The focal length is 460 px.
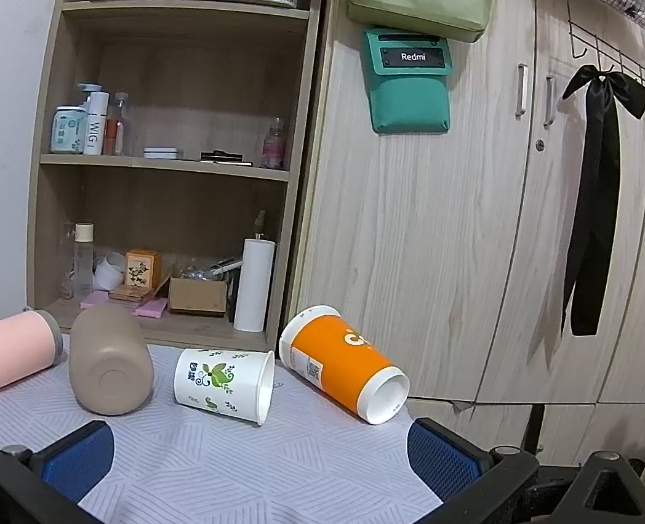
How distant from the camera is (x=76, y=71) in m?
0.79

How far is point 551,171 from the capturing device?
772mm

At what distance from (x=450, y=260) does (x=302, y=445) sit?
0.49 m

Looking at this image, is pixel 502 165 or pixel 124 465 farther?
pixel 502 165

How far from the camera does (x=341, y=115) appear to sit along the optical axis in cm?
70.9

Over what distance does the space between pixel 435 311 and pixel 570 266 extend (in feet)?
0.87

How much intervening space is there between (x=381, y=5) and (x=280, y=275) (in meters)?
0.49

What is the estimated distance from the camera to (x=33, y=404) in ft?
1.08

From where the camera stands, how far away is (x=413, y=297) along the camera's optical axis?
30.64 inches

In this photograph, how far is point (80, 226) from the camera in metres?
0.86

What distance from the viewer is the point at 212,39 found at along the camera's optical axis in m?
0.90

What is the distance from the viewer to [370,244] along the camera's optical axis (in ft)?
2.47

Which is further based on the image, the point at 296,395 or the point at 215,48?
the point at 215,48

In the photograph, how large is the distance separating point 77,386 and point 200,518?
0.16 meters

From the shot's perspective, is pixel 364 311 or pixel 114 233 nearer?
pixel 364 311

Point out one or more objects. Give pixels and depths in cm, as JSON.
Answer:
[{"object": "white floral cup", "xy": [224, 377], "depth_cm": 37.2}, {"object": "orange cup", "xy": [341, 365], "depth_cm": 44.5}, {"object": "pink cup", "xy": [3, 353], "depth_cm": 33.0}, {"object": "taupe cup", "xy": [109, 368], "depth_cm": 33.6}, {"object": "cloth-covered counter", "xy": [203, 485], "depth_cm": 28.9}]

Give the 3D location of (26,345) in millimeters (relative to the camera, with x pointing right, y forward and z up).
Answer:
(-273, 356, -72)

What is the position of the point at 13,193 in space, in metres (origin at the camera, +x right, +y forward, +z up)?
(-0.798, 1.001, 0.207)
